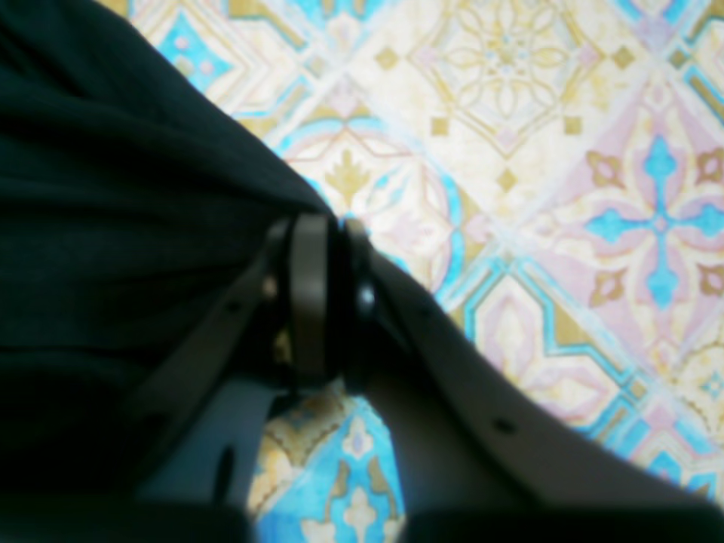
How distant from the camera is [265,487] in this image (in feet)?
0.51

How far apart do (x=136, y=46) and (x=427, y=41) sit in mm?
107

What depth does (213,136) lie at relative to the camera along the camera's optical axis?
134mm

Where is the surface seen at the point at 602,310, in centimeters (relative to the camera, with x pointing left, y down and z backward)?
(-9.5, 1.5, -17.2)

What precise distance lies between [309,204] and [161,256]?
54 mm

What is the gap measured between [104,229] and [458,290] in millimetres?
130

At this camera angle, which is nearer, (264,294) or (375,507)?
(264,294)

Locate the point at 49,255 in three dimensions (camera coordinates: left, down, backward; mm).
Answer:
(105, -5, -129)

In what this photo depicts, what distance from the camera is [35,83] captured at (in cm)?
12.7

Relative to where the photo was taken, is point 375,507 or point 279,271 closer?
point 279,271

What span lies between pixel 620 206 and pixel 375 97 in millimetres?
106

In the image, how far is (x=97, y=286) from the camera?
0.13m

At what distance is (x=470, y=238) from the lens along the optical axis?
0.542 feet

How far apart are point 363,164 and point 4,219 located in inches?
4.96

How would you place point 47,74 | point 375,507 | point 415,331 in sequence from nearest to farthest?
point 415,331 → point 47,74 → point 375,507

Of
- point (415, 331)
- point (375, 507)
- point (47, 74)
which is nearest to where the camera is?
point (415, 331)

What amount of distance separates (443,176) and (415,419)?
11.1cm

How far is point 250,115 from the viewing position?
15.4 centimetres

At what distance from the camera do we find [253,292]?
84 mm

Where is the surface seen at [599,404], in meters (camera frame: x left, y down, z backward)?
(-0.094, 0.053, -0.173)

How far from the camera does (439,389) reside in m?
0.06

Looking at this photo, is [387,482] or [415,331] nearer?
[415,331]

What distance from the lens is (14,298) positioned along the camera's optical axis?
0.13 metres
